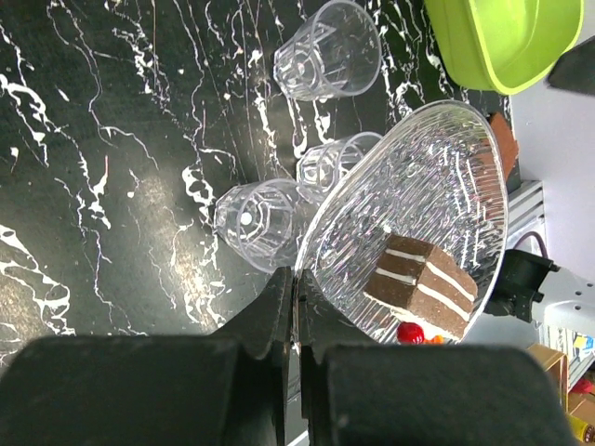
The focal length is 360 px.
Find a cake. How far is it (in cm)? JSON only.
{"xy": [416, 279], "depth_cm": 16.1}
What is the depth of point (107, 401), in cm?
3.0
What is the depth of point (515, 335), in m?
0.737
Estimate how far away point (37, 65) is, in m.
0.286
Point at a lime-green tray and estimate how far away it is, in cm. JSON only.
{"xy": [498, 45], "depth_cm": 58.5}
